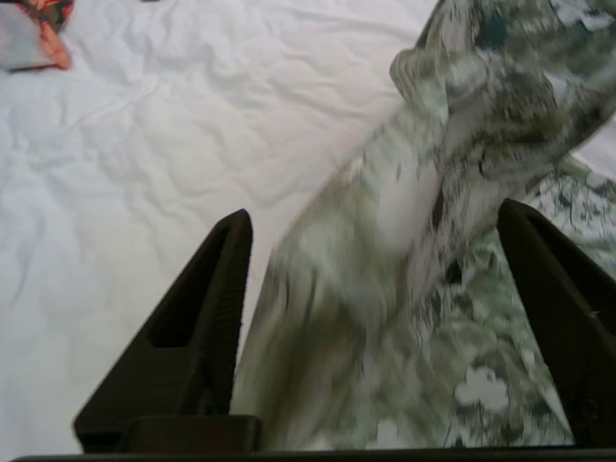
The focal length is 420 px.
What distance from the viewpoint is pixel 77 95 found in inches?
23.97

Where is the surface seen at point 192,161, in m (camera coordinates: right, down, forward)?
(-0.149, -0.090, 0.548)

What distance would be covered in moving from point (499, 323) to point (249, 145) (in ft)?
1.228

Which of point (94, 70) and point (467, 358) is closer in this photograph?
point (467, 358)

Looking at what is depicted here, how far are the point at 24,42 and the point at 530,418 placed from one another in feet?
2.681

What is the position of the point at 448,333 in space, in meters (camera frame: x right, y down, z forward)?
(0.152, 0.111, 0.437)

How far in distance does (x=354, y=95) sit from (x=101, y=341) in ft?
1.438

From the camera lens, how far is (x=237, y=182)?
20.89 inches

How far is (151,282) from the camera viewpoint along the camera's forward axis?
19.23 inches

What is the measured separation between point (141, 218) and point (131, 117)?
15.9 centimetres

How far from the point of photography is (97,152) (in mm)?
564

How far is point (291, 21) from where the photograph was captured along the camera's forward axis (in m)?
0.666

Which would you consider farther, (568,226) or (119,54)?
(119,54)

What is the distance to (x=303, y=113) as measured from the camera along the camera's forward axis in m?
0.577

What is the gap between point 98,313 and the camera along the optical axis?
0.484 metres

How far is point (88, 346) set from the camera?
0.469 m

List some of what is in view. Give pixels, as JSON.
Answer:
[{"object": "sleeve", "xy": [376, 269]}]

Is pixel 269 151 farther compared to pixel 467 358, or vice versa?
pixel 269 151
